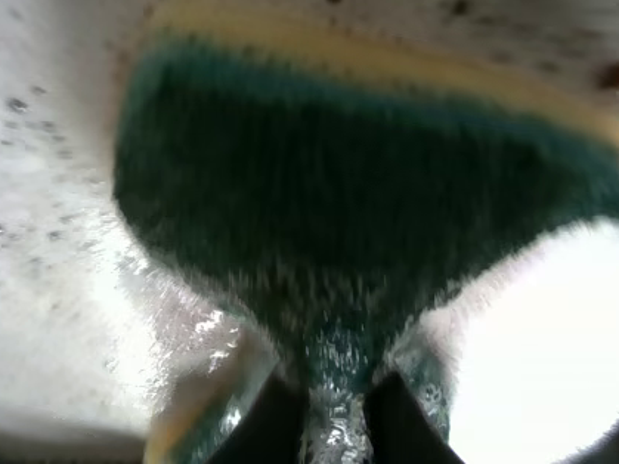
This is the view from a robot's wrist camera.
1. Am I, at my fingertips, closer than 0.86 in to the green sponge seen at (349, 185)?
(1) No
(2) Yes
1
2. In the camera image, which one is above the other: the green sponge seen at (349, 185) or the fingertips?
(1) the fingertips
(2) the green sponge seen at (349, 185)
2
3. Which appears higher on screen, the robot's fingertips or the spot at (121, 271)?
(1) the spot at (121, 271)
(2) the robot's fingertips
1
